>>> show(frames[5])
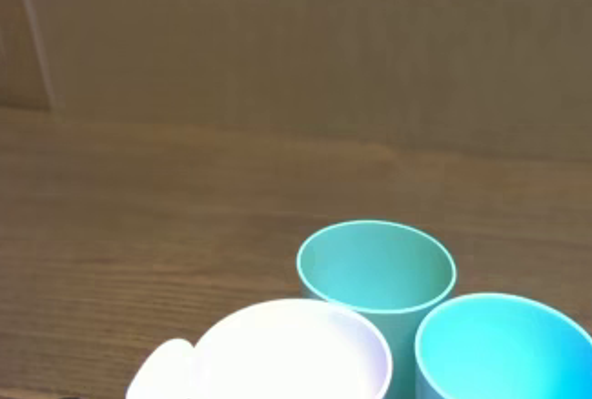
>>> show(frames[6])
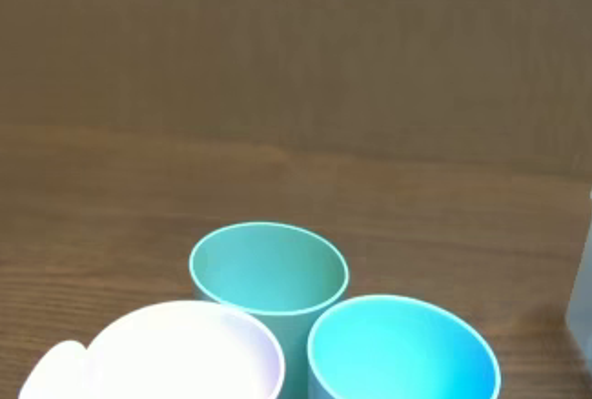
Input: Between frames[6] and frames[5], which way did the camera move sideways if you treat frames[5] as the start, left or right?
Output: right
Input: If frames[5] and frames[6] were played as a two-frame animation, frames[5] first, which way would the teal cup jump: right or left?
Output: left
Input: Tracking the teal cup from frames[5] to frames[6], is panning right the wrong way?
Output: yes
